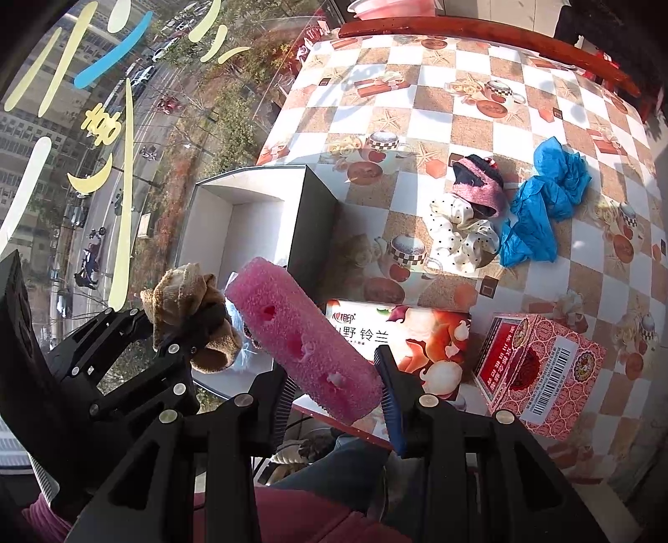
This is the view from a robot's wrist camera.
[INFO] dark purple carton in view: 0
[INFO] pixel of the checked tablecloth: (480, 105)
[INFO] pixel of the spotted white scrunchie: (461, 238)
[INFO] pink sponge pixel: (303, 341)
